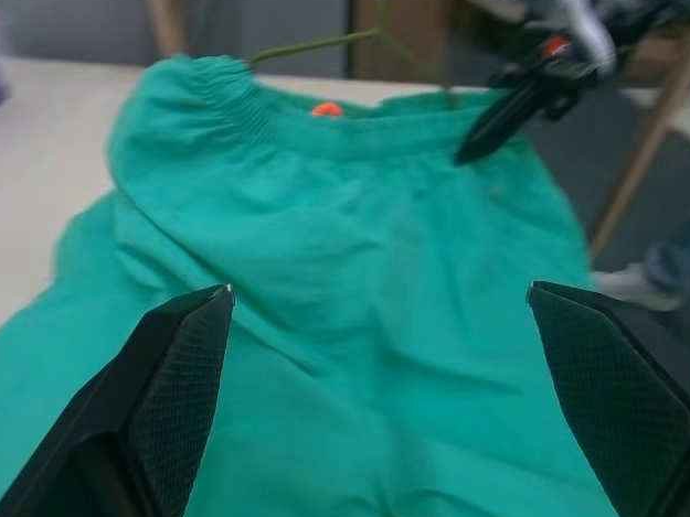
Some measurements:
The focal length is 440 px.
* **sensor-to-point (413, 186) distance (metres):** 0.29
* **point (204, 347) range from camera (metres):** 0.08
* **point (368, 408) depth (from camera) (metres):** 0.21
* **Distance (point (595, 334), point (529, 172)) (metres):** 0.25
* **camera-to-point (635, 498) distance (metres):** 0.07
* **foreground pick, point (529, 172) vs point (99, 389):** point (99, 389)
